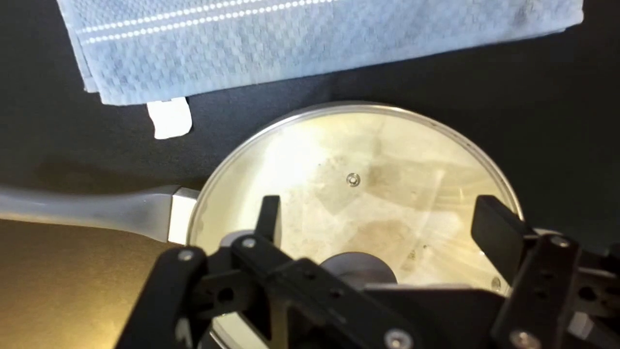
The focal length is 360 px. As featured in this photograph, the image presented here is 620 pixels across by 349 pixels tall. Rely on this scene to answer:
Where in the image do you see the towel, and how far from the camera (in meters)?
(315, 49), 0.298 meters

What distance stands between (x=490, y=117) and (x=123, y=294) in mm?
411

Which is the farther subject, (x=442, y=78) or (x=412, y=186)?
(x=412, y=186)

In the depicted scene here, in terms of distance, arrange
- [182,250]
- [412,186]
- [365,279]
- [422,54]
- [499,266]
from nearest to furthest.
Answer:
[182,250]
[499,266]
[365,279]
[422,54]
[412,186]

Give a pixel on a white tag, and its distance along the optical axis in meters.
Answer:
[171,117], 0.321 meters

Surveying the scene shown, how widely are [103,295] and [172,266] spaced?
0.358 meters

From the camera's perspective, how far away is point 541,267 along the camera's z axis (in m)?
0.096

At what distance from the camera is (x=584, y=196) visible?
334 mm

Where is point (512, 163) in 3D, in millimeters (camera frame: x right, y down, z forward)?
(184, -11, 326)

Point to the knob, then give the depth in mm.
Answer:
(359, 265), 249 mm

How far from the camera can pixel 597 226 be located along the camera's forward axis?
34.3cm

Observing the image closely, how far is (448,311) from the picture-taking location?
8.7 centimetres

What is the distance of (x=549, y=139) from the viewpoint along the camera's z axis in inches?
12.49

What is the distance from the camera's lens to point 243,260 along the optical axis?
107 mm

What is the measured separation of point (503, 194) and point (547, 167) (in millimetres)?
98

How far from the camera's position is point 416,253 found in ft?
1.195

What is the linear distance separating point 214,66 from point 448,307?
27.6 centimetres

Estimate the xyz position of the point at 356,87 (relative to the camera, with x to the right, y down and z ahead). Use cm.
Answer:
(3.9, -7.7, 30.8)

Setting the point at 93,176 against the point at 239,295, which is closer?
the point at 239,295

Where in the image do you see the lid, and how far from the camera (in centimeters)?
(358, 146), 32.6 centimeters

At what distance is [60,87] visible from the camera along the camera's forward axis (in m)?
0.316
